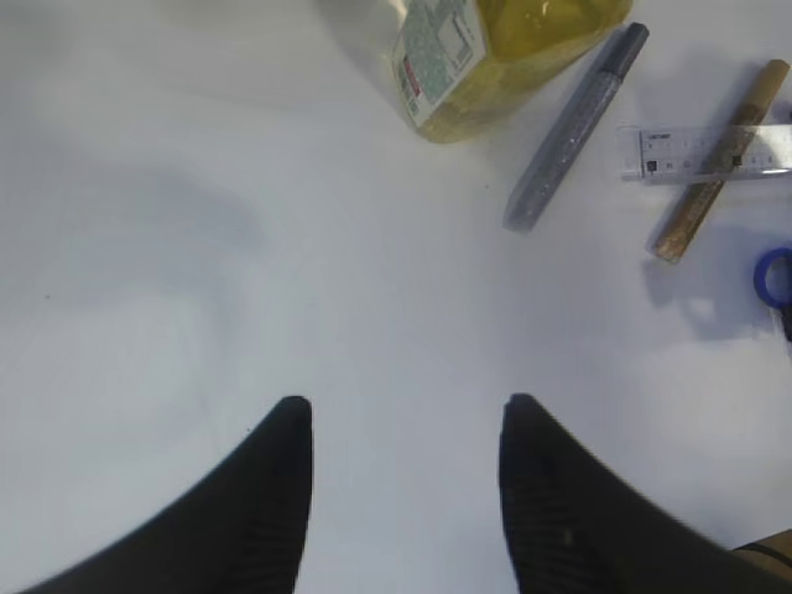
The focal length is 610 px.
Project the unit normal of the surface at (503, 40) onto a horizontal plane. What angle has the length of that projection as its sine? around 43°
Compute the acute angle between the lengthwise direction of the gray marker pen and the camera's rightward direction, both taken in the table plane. around 58°
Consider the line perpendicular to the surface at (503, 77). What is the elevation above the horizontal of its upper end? around 3°
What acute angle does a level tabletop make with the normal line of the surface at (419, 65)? around 1°
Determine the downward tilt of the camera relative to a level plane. around 81°
